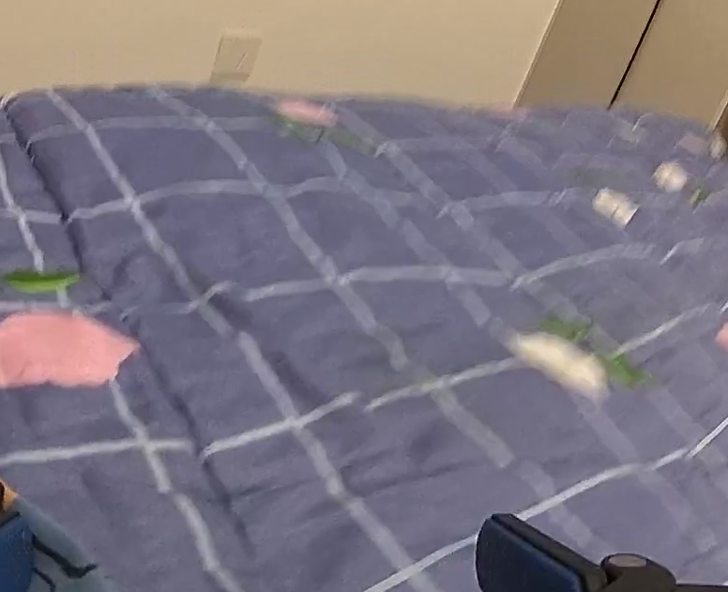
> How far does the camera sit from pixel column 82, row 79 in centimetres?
Roughly 115.2 centimeters
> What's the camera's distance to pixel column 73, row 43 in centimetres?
Roughly 110.1 centimeters
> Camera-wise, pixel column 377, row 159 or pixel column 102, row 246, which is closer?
Pixel column 102, row 246
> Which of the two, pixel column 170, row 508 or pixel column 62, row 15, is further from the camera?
Pixel column 62, row 15
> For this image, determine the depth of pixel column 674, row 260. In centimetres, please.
Roughly 50.4 centimeters
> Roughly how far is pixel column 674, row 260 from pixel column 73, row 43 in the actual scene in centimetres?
Roughly 104.1 centimeters
